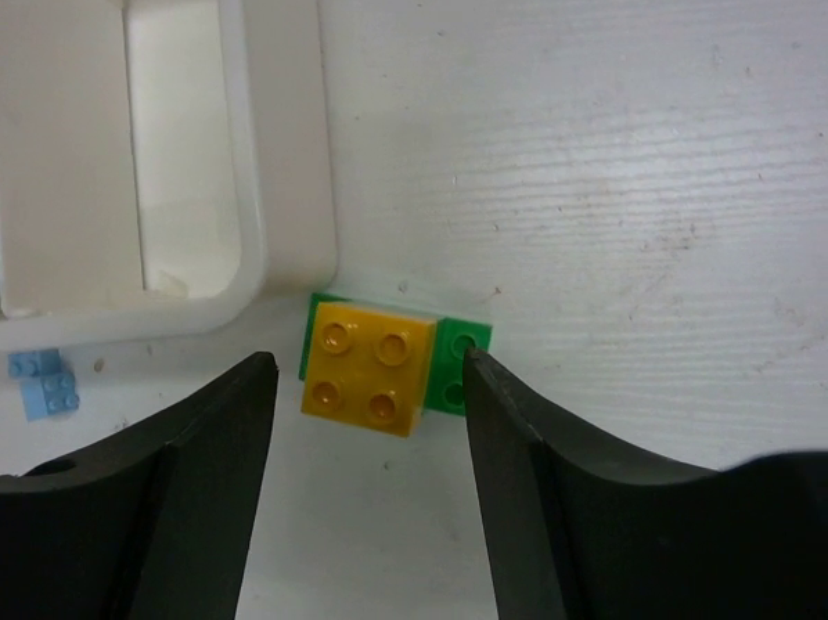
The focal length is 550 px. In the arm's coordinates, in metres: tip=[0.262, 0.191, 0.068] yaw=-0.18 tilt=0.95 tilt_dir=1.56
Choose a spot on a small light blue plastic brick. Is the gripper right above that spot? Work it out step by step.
Small light blue plastic brick: pixel (50, 395)
Where the gripper would land: (368, 362)
Error right in the image ≈ -0.136 m
Error up in the image ≈ -0.017 m
Image right, in the arm's axes = (cos(yaw), sin(yaw)) = (cos(-0.18), sin(-0.18)) = (0.984, -0.179)
Image up, in the arm's axes = (-sin(yaw), cos(yaw)) = (0.179, 0.984)
Move = error right × image right + error up × image up = -0.136 × (0.984, -0.179) + (-0.017) × (0.179, 0.984) = (-0.137, 0.008) m
Goal = tip + move = (0.262, 0.191) + (-0.137, 0.008) = (0.125, 0.199) m
Length of the move = √((-0.137)² + 0.008²) = 0.137 m
Lined up (within 0.02 m)? 0.137 ≥ 0.02, so no
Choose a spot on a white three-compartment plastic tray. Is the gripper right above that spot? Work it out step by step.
White three-compartment plastic tray: pixel (155, 108)
Where the gripper would land: (368, 362)
Error right in the image ≈ -0.094 m
Error up in the image ≈ 0.095 m
Image right, in the arm's axes = (cos(yaw), sin(yaw)) = (cos(-0.18), sin(-0.18)) = (0.984, -0.179)
Image up, in the arm's axes = (-sin(yaw), cos(yaw)) = (0.179, 0.984)
Move = error right × image right + error up × image up = -0.094 × (0.984, -0.179) + 0.095 × (0.179, 0.984) = (-0.075, 0.110) m
Goal = tip + move = (0.262, 0.191) + (-0.075, 0.110) = (0.187, 0.301) m
Length of the move = √((-0.075)² + 0.110²) = 0.133 m
Lined up (within 0.02 m)? 0.133 ≥ 0.02, so no
